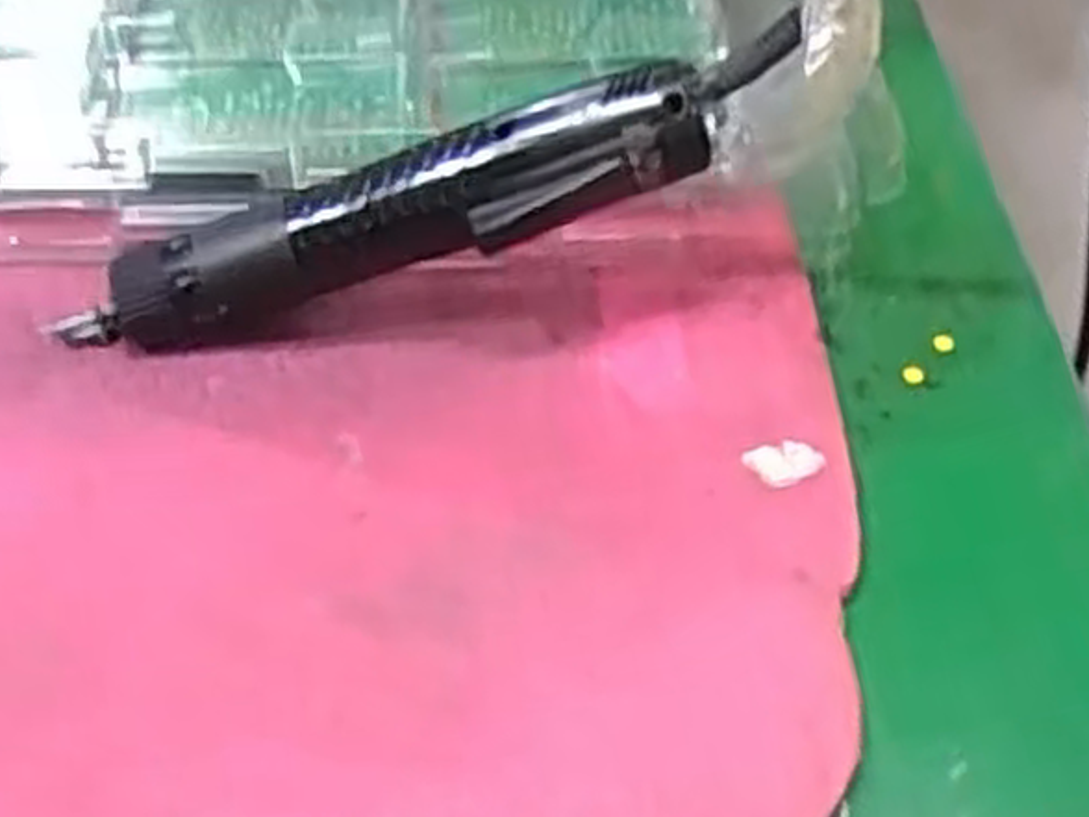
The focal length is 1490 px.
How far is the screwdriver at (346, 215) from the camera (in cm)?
48.2
